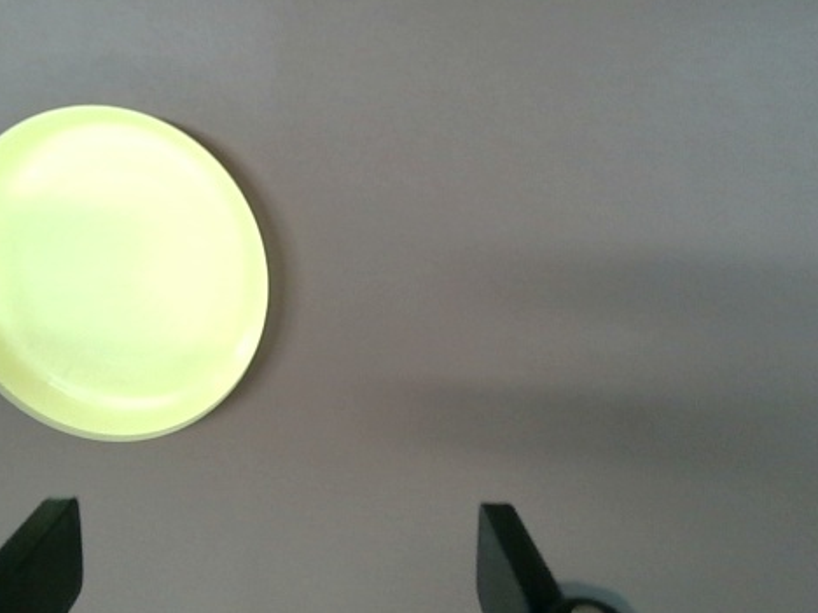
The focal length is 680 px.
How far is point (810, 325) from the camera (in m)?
0.35
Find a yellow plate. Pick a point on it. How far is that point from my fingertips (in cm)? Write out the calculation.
Where the fingertips would meet: at (286, 519), depth ≈ 16.4 cm
Yellow plate: at (107, 271), depth ≈ 38.1 cm
Ahead = object depth - fingertip depth = 38.1 - 16.4 = 21.7 cm
Right of the fingertips ≈ -11.5 cm
Down from the fingertips ≈ -6.1 cm
Straight-line distance = sqrt(ahead^2 + right^2 + down^2) = sqrt(21.7^2 + (-11.5)^2 + (-6.1)^2) = 25.3 cm
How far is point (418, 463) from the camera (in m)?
0.39
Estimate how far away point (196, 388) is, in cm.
38.3
